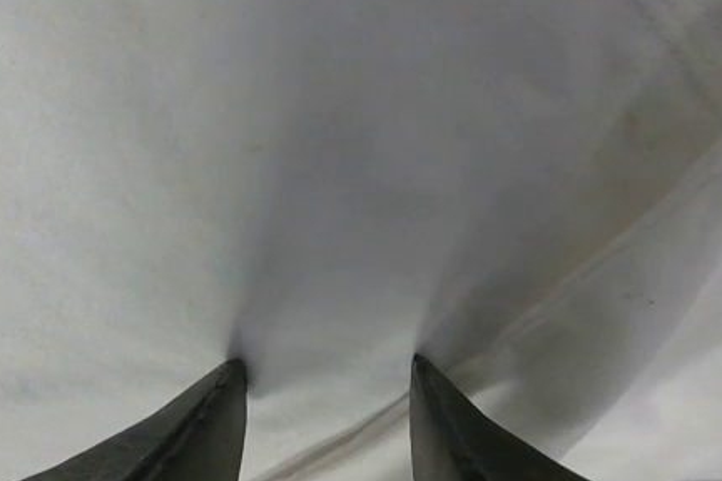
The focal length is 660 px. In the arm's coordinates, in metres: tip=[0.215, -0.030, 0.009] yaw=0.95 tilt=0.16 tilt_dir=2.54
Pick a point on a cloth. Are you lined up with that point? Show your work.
Cloth: pixel (129, 141)
Spot straight below the gripper: (326, 374)
Gap right in the image ~ -0.031 m
Gap up in the image ~ 0.059 m
Image right, in the arm's axes = (cos(yaw), sin(yaw)) = (cos(0.95), sin(0.95)) = (0.582, 0.813)
Image up, in the arm's axes = (-sin(yaw), cos(yaw)) = (-0.813, 0.582)
Move = gap right * image right + gap up * image up = -0.031 * (0.582, 0.813) + 0.059 * (-0.813, 0.582) = (-0.066, 0.009) m
New position = tip + move = (0.215, -0.030) + (-0.066, 0.009) = (0.149, -0.021) m
Length of the move = sqrt((-0.066)**2 + 0.009**2) = 0.067 m
Lined up (within 0.02 m)? 0.067 >= 0.02, so no
